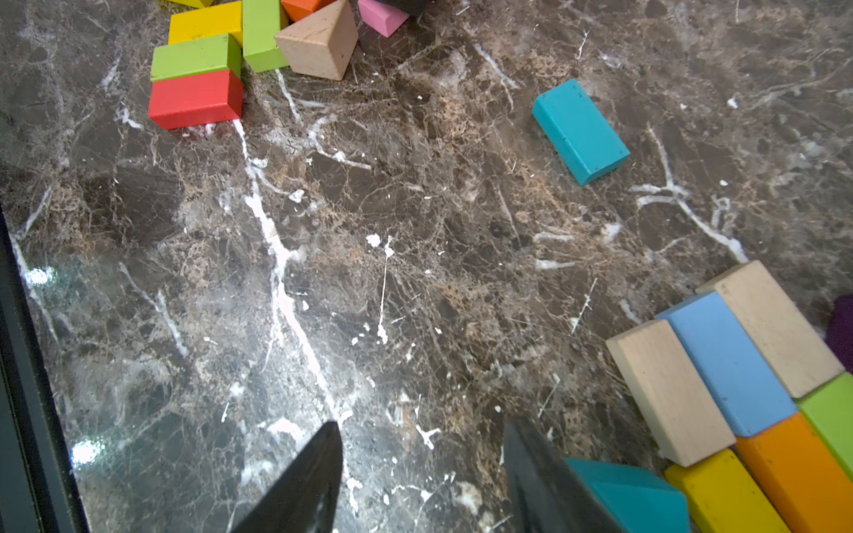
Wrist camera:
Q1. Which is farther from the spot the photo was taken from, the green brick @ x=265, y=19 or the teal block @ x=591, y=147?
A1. the green brick

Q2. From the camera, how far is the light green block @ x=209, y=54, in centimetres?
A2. 22.1 cm

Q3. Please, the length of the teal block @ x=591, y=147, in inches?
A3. 2.4 in

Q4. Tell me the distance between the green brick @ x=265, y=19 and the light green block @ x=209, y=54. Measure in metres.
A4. 0.048 m

